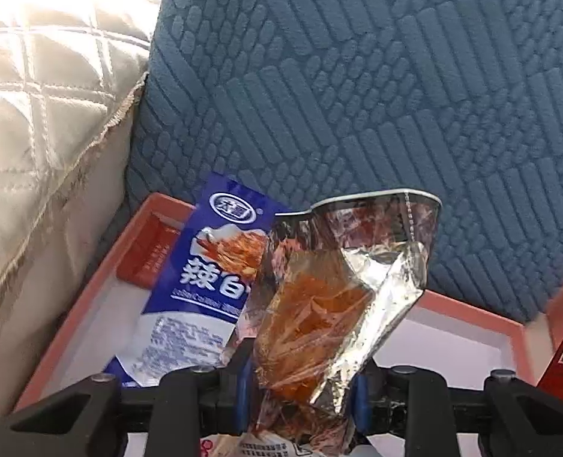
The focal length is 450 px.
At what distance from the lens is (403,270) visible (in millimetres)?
128

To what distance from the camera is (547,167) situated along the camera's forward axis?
0.840ft

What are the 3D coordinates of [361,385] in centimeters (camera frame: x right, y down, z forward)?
(2.0, 4.0, 11.0)

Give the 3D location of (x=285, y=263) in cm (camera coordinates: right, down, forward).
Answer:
(0.1, 1.1, 14.3)

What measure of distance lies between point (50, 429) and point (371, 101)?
0.241 meters

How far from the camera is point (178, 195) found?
30.6 centimetres

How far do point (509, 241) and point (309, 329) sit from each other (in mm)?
230

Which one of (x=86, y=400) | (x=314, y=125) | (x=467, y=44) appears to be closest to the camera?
(x=86, y=400)

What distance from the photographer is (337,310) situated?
0.127 metres

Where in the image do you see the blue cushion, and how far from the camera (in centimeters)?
(425, 48), 23.3 centimeters

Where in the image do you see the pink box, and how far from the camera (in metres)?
(461, 306), 0.311 metres

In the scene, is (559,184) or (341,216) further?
(559,184)

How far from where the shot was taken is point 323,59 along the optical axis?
251mm

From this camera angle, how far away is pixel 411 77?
9.69 inches

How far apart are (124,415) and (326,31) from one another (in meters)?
0.222

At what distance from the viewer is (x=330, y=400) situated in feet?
0.378

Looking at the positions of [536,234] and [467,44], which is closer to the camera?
[467,44]

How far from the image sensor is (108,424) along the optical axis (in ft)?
0.258

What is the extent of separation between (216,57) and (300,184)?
104 mm
